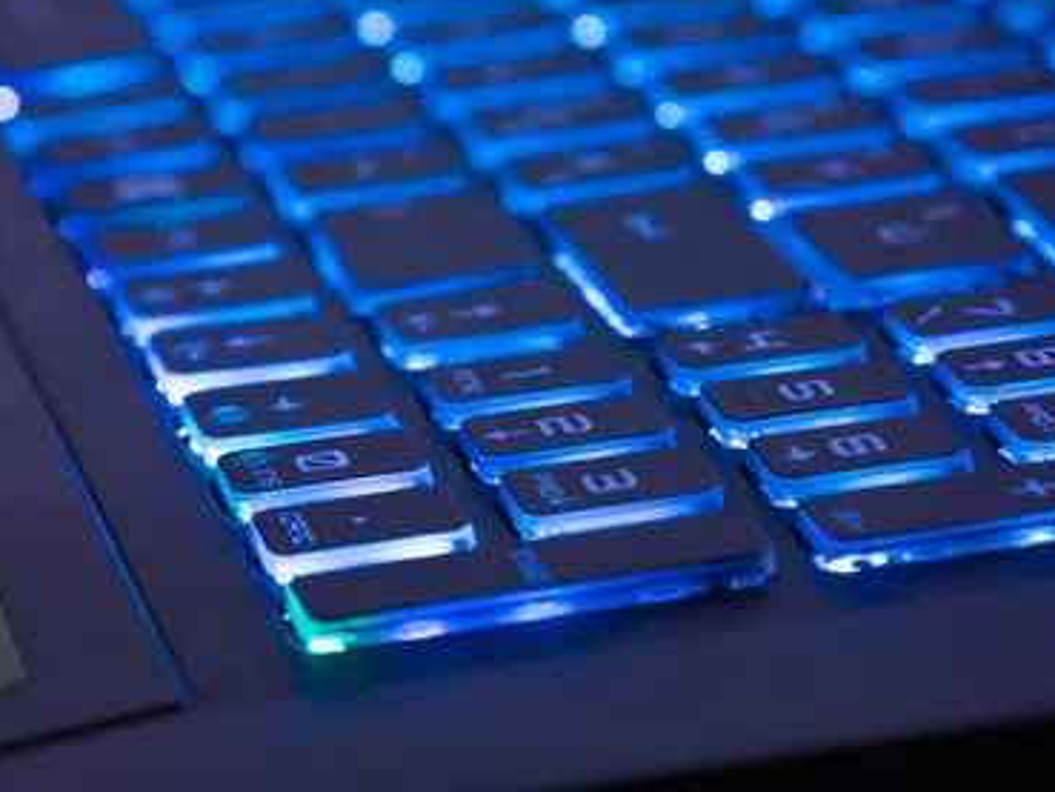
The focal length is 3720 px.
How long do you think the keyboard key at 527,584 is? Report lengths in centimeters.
3.3
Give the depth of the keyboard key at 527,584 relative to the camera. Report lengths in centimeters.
25.0
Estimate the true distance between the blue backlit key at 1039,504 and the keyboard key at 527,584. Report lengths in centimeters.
3.7
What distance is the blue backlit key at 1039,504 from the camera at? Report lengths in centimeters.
26.2
